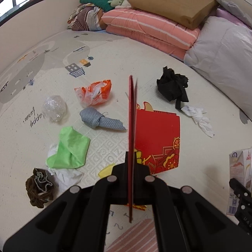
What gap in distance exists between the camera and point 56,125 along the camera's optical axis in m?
0.299

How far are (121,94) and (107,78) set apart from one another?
8.7cm

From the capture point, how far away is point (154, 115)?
0.500 ft

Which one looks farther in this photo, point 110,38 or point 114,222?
point 110,38

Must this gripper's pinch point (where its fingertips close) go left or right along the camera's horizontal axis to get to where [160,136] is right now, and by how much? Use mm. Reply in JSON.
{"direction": "right", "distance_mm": 41}

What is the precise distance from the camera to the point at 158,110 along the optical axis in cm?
32.6

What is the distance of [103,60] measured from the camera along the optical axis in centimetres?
43.4

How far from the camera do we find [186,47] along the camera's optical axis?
0.388 m

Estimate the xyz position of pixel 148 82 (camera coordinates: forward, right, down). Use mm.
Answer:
(379, 75, -150)

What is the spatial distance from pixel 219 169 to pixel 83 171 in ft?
1.182

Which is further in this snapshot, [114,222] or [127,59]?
[127,59]

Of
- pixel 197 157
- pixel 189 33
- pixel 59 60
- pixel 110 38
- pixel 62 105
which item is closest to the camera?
pixel 197 157

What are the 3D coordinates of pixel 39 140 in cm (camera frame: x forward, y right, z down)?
(27.7, -25.1, 4.2)

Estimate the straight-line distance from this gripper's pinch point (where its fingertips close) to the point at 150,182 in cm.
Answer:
5.6

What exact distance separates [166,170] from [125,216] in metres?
0.154

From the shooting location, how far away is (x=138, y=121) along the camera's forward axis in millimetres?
143

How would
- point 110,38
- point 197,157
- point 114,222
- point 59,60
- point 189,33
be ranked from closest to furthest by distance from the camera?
point 114,222, point 197,157, point 189,33, point 59,60, point 110,38

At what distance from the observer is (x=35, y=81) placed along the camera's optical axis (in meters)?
0.387

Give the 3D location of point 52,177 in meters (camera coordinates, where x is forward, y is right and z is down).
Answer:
(0.233, -0.181, 0.126)

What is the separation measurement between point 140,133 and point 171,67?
417 mm

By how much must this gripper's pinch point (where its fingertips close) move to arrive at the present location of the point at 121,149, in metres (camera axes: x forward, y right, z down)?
(0.144, -0.016, 0.020)

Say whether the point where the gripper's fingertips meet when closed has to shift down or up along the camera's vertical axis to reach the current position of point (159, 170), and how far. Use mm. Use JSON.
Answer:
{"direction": "down", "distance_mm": 27}

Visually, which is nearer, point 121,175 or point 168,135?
point 121,175

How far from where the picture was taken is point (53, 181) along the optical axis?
230 millimetres

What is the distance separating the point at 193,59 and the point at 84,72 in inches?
17.86

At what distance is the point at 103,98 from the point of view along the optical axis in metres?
0.297

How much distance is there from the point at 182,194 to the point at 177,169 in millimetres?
217
